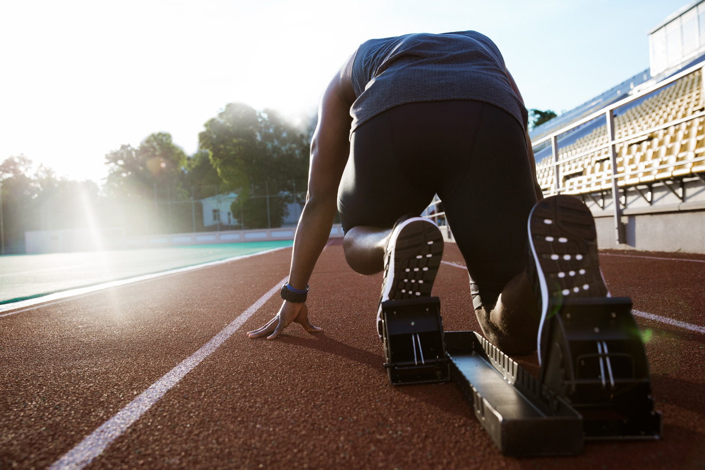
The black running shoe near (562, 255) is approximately 0.11 m in width.
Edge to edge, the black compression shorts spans 0.39 m.
